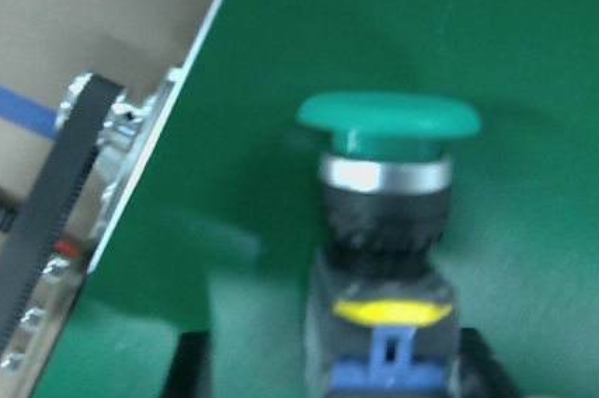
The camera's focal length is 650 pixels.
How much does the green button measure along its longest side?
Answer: Approximately 1.7 inches
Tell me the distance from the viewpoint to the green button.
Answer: Approximately 5.7 inches
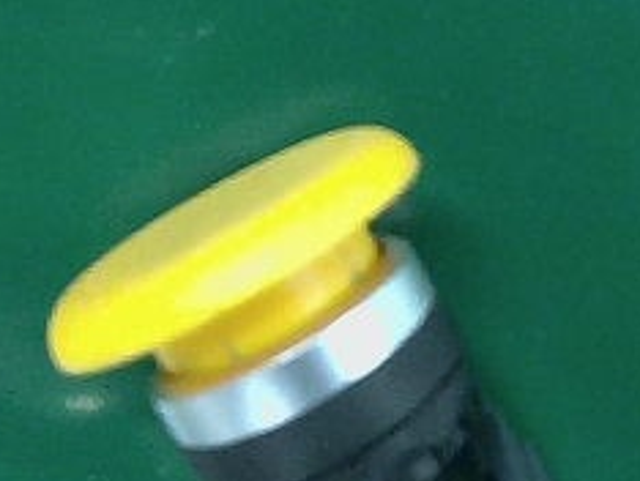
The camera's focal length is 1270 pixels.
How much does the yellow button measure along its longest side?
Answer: Approximately 1.6 inches
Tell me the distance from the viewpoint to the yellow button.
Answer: Approximately 4.8 inches
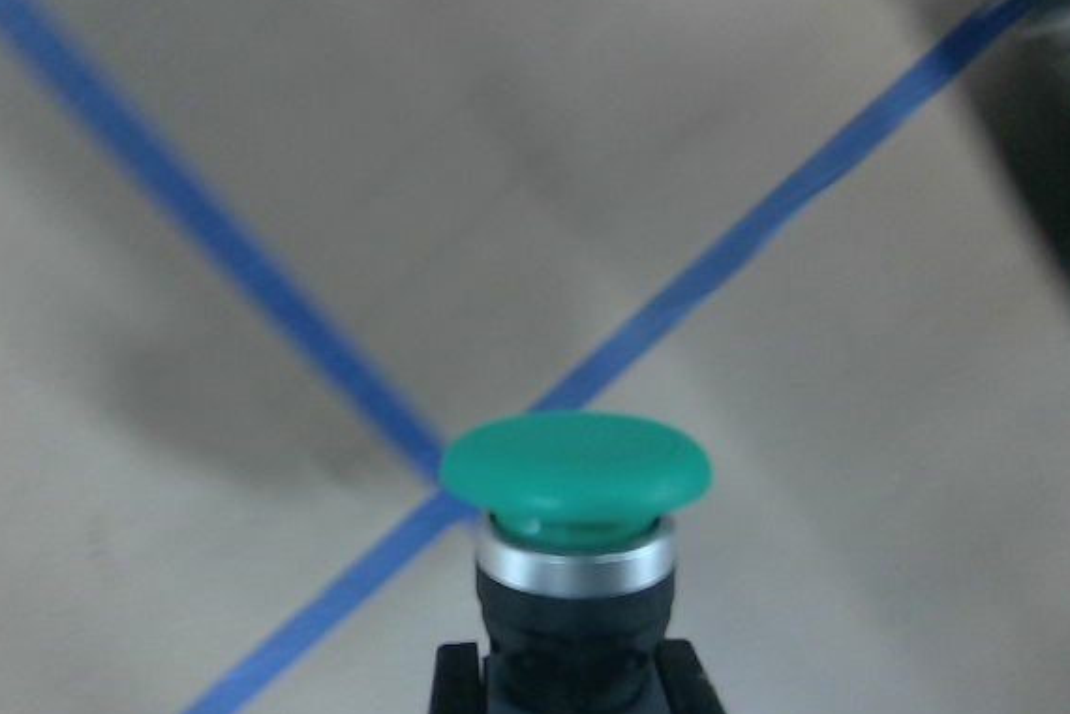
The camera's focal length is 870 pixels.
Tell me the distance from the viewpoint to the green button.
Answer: Approximately 5.1 inches
